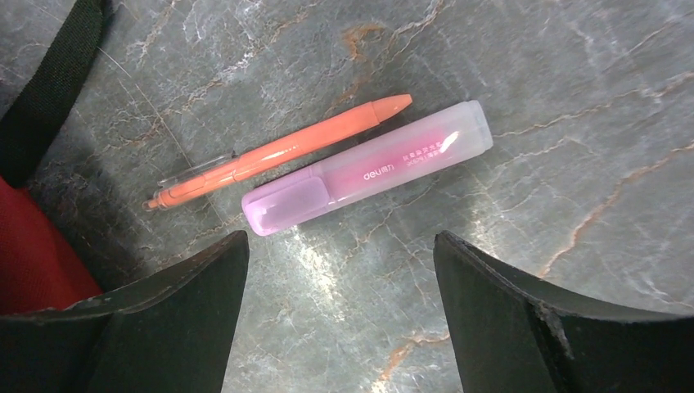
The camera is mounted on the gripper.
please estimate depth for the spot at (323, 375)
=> That's 8.0 inches.
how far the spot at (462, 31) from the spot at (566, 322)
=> approx 5.0 inches
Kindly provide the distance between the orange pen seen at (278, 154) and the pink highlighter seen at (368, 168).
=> It's about 1.8 inches.
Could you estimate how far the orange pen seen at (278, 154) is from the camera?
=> Estimated at 6.7 inches.
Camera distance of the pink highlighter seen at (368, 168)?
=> 6.1 inches from the camera.
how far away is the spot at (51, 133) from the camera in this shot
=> Looks like 7.5 inches.
